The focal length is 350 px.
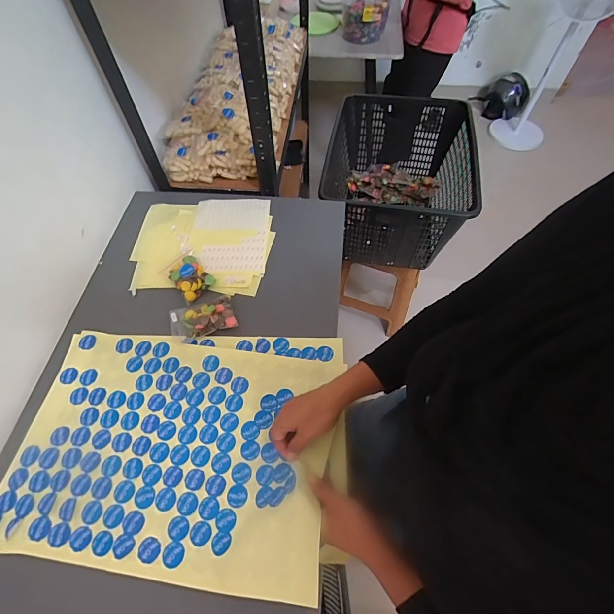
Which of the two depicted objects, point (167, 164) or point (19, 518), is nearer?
point (19, 518)

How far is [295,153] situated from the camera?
4.488 ft

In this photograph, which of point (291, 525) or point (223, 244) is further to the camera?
point (223, 244)

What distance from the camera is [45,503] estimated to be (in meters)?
0.482

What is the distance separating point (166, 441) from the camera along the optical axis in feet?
1.693

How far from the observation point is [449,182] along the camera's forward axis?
1.100m

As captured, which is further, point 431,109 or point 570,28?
point 570,28

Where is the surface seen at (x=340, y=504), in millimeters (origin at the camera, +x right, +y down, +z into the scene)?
(40, 240, 424)

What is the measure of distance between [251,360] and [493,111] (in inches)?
86.12

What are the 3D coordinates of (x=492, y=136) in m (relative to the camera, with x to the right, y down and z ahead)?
(1.108, -1.020, 2.082)

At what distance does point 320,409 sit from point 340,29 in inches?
55.70

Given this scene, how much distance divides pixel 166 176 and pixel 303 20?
2.470 feet

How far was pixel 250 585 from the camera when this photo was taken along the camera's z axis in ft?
1.325

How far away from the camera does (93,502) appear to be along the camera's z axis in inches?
18.97

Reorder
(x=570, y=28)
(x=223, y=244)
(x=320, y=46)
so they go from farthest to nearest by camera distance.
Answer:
(x=570, y=28), (x=320, y=46), (x=223, y=244)

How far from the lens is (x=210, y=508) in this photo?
1.557 ft

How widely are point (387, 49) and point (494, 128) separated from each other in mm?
1111

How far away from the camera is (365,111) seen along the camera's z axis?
113.6 centimetres

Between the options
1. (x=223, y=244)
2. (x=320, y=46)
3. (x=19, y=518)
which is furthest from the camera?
(x=320, y=46)

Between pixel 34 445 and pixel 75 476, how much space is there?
8.6cm

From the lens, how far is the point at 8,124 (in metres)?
0.516

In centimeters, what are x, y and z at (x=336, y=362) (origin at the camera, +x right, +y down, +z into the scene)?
(4.8, 9.1, 57.5)
